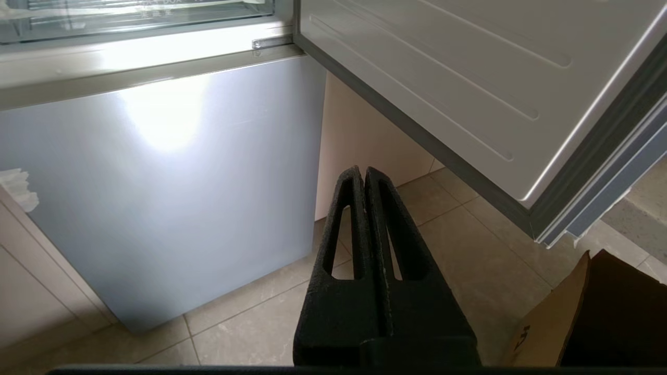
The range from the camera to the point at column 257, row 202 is 93 cm.
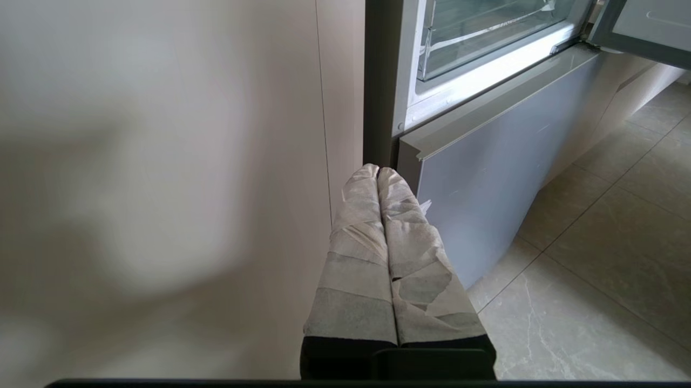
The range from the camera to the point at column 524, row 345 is 112 cm.
